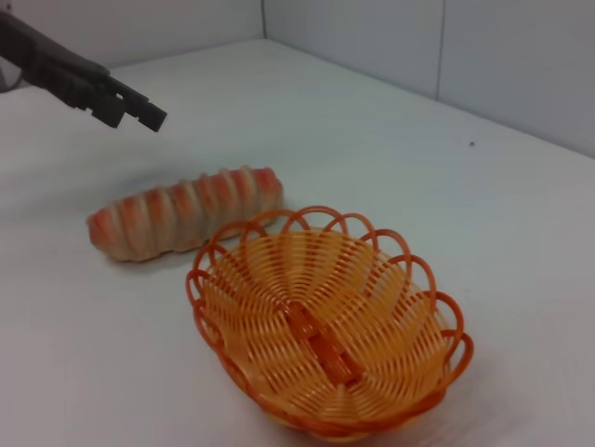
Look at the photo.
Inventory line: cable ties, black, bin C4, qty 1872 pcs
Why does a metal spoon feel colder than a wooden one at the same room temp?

Metal conducts heat away from your hand faster than wood does.

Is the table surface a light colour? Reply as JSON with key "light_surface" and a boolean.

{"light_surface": true}

What's the distance between pixel <208, 74> and pixel <183, 255>? Use inches.

~18.0 inches

In this image, which is closer: the bread at <181, 215> or pixel <273, 108>?

the bread at <181, 215>

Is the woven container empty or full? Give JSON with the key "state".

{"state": "empty"}

Say how far the bread at <181, 215> is from the basket at <326, 335>. Use inches.

~5.8 inches

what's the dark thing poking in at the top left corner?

Looks like a black gripper

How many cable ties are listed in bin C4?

Bin C4 lists 1872 pcs of black cable ties.

How far is pixel <558, 430> from pixel <378, 251>? Use inches.

~5.2 inches

